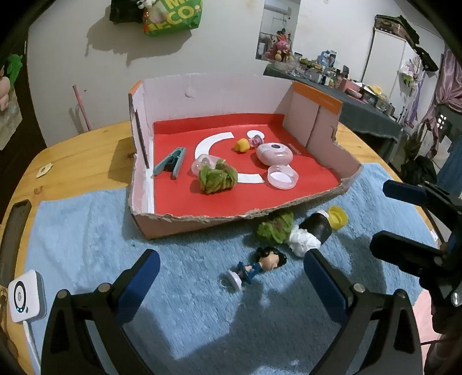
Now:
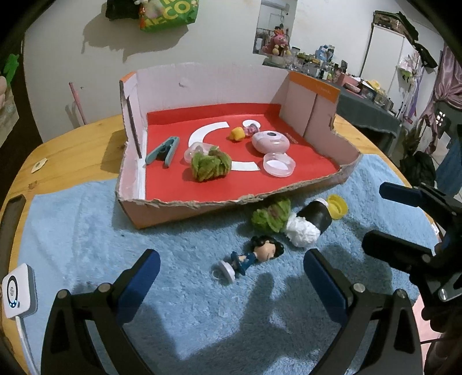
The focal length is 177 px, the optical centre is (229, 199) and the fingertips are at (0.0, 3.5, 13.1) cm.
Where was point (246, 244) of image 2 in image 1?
[252, 254]
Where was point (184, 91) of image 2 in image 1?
[189, 101]
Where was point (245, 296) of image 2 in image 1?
[250, 303]
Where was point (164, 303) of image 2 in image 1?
[175, 310]
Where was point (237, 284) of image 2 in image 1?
[243, 291]
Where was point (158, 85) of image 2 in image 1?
[165, 95]
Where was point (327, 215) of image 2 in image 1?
[327, 226]
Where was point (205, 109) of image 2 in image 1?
[210, 120]
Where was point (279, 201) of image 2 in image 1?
[282, 214]
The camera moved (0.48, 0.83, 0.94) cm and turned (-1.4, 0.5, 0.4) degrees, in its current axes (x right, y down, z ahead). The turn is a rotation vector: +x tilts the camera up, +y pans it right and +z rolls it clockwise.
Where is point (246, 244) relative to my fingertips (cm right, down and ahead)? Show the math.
In image 1: (252, 254)
Lens distortion: small
Corrected for the turn = (252, 254) rotated by (1.4, -0.5, -0.4) degrees = (251, 249)
Shift in x = 251 − 246 = 5 px, too small to triangulate
Depth by eye ≈ 15.3 cm
Right of the camera = (x − centre x) × depth ÷ focal length = (246 − 229) × 15.3 ÷ 177 = 1.5 cm
Down from the camera = (y − centre y) × depth ÷ focal length = (244 − 199) × 15.3 ÷ 177 = 3.9 cm
From the fingertips = (right, down, depth) − fingertips = (1.5, 3.9, 15.3) − (0.0, 3.5, 13.1) = (1.5, 0.4, 2.2) cm
Between the fingers? no
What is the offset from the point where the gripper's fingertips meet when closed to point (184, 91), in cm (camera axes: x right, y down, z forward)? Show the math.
In image 1: (189, 101)
Lens distortion: too large to triangulate
Depth by eye ≈ 25.1 cm
Right of the camera ≈ -7.7 cm
Down from the camera ≈ -18.2 cm
From the fingertips = (right, down, depth) − fingertips = (-7.7, -18.2, 25.1) − (0.0, 3.5, 13.1) = (-7.7, -21.7, 12.0) cm
Between the fingers? no
